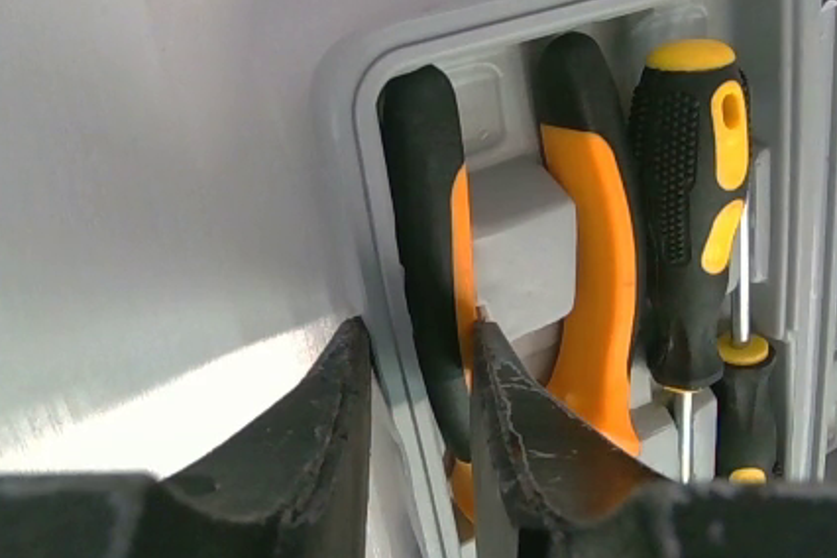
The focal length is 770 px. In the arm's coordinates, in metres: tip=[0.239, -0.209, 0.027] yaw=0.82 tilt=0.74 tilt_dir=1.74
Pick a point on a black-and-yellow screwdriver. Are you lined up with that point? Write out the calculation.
Black-and-yellow screwdriver: pixel (690, 105)
Where the gripper would land if it went straight down: (420, 340)
Error right in the image ≈ 0.053 m
Error up in the image ≈ 0.043 m
Image right, in the arm's axes = (cos(yaw), sin(yaw)) = (cos(0.82), sin(0.82)) = (0.682, 0.731)
Image up, in the arm's axes = (-sin(yaw), cos(yaw)) = (-0.731, 0.682)
Move = error right * image right + error up * image up = 0.053 * (0.682, 0.731) + 0.043 * (-0.731, 0.682) = (0.005, 0.068) m
Target = tip + move = (0.239, -0.209) + (0.005, 0.068) = (0.244, -0.141) m
Distance to move = sqrt(0.005^2 + 0.068^2) = 0.068 m
Lined up (within 0.02 m)? 0.068 >= 0.02, so no
